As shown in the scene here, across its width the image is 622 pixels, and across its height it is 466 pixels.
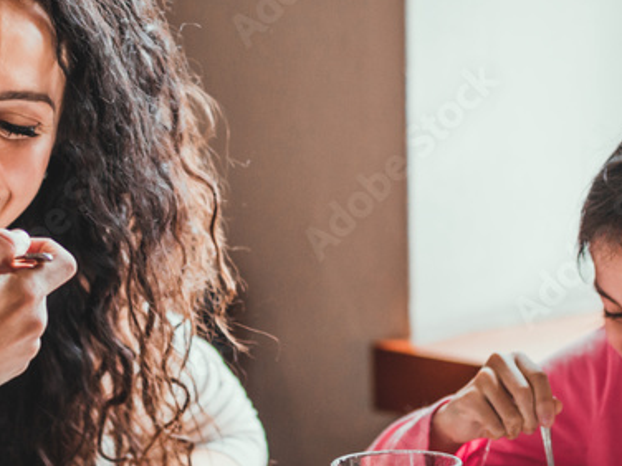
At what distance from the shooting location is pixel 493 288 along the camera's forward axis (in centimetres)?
255

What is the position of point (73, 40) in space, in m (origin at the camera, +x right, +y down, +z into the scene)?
(-0.24, -0.19, 1.65)

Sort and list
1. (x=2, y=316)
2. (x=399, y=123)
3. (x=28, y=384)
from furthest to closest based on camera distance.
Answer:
(x=399, y=123) > (x=28, y=384) > (x=2, y=316)

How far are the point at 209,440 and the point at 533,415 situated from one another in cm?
36

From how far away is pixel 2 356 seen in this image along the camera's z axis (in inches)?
44.2

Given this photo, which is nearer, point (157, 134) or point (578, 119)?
point (157, 134)

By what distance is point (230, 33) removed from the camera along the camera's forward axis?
2.63m

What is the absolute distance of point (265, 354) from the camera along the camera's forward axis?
2.66 metres

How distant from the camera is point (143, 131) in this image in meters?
1.74

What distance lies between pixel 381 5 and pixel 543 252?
0.48 m

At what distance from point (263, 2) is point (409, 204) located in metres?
0.41

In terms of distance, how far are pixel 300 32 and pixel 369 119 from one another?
0.61 ft

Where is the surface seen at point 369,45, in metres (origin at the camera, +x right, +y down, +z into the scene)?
(0.08, -0.27, 2.42)

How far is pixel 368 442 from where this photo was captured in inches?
99.2

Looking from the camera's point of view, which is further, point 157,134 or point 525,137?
point 525,137

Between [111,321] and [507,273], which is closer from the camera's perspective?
[111,321]

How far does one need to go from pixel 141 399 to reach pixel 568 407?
47 cm

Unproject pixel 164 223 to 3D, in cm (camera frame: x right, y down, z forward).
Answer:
(-16, -1, 179)

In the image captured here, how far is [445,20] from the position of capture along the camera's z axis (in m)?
2.40

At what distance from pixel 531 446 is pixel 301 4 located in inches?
37.6

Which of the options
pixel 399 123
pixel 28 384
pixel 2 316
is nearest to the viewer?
pixel 2 316

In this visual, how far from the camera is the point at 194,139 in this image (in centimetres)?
192

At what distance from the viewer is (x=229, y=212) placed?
269 cm
